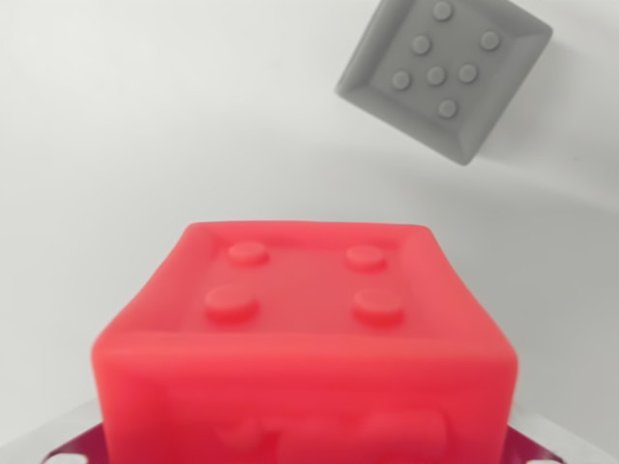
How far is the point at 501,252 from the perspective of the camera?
24.7 cm

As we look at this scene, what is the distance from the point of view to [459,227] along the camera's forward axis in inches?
9.58

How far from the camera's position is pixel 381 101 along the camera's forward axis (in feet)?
0.585

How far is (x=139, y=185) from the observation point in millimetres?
239

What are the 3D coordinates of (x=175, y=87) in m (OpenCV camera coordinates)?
(-0.065, -0.067, 0.226)

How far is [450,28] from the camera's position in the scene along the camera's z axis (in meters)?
0.172

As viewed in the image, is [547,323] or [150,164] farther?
[547,323]

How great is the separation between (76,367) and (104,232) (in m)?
0.080

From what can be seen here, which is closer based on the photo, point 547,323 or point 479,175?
point 479,175

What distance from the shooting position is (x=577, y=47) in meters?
0.219

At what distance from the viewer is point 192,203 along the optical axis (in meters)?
0.241

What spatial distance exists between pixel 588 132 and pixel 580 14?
0.052m

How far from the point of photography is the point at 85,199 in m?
0.241

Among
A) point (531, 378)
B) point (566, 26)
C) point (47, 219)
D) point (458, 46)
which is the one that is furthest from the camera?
point (531, 378)

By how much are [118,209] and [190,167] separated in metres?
0.042

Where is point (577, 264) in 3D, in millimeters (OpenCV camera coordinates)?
(131, 15, 248)

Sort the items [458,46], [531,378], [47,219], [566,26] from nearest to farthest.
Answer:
[458,46]
[566,26]
[47,219]
[531,378]

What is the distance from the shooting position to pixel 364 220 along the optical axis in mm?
245

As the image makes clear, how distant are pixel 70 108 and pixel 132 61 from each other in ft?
0.123

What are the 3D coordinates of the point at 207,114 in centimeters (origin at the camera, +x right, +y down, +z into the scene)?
(-5.1, -5.6, 22.9)

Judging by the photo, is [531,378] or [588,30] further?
[531,378]

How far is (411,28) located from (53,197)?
18.3cm

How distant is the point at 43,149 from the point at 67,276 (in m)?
0.065
